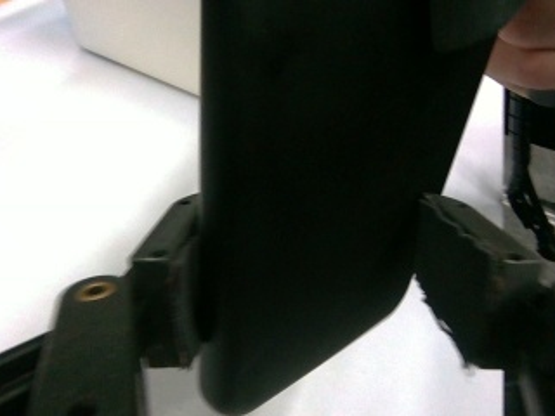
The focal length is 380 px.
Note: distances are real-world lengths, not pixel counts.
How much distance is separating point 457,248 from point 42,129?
0.963 ft

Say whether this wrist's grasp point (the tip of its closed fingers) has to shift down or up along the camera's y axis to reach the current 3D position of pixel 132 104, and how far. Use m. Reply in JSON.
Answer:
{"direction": "up", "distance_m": 0.091}

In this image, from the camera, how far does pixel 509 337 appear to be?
72mm

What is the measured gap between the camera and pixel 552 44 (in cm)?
15.0

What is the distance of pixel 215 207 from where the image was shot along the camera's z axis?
3.05 inches

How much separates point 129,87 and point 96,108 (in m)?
0.037

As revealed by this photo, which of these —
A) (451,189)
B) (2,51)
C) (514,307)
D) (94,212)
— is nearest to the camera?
(514,307)

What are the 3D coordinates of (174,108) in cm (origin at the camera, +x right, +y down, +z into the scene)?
(-8.5, -8.2, 31.1)

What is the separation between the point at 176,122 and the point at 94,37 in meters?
0.109

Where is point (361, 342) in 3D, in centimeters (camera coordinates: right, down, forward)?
(4.7, 7.5, 20.9)

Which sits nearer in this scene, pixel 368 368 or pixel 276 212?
pixel 276 212

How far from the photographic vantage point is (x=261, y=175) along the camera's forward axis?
0.076 metres

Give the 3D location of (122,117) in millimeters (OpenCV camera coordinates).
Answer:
(-121, -71, 295)

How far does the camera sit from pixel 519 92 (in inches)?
6.99

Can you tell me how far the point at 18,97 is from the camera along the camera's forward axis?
292mm

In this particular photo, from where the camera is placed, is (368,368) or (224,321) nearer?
(224,321)

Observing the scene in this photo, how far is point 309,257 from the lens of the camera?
85 mm

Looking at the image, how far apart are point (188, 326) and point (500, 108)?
42.5 cm

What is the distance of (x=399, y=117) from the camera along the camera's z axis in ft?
0.282

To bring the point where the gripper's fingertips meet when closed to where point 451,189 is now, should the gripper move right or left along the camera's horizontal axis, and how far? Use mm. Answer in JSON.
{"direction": "right", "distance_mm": 129}

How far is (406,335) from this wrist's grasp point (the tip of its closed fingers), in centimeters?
13.7

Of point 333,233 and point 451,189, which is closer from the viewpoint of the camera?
point 333,233

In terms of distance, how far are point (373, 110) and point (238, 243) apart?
0.135 ft

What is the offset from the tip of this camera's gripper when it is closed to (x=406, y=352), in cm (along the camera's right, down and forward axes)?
(6.1, 7.3, 9.6)

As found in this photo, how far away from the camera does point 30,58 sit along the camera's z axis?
12.86 inches

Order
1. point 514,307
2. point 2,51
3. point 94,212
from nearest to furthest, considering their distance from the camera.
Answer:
point 514,307 → point 94,212 → point 2,51

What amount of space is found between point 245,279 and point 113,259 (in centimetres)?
16.5
